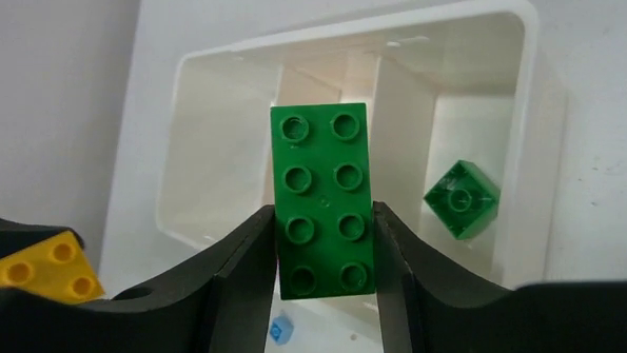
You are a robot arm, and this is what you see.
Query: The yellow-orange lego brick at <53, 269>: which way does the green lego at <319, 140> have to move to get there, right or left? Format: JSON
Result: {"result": "left"}
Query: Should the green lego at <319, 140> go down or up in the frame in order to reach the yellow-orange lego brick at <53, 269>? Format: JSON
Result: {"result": "down"}
